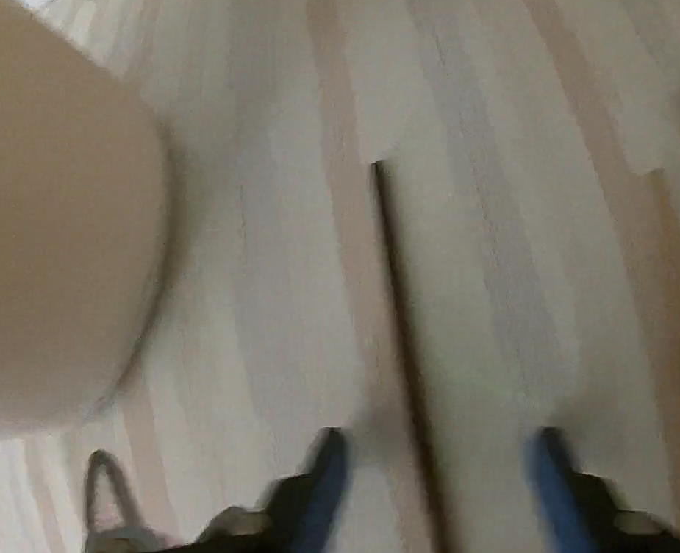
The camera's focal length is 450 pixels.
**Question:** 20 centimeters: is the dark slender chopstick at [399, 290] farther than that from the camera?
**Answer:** no

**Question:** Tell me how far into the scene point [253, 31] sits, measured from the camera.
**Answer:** Roughly 19.5 centimeters from the viewpoint.

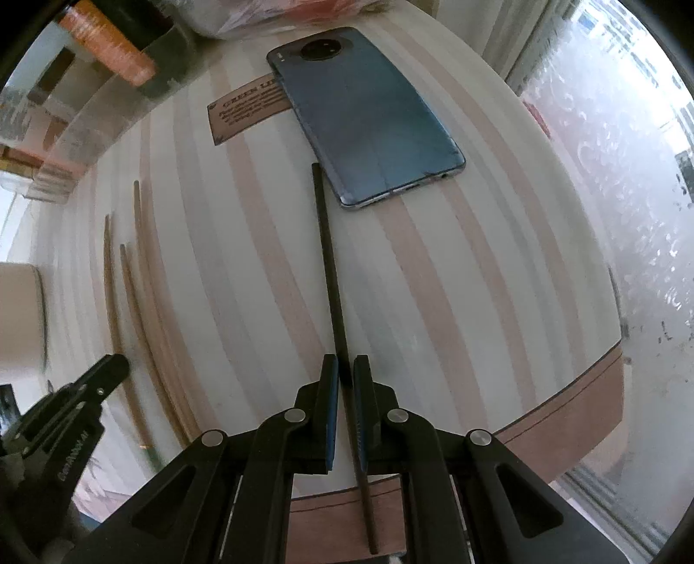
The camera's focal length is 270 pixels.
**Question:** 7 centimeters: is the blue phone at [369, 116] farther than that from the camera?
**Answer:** yes

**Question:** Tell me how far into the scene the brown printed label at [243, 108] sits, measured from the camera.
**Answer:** Roughly 14.7 centimeters from the viewpoint.

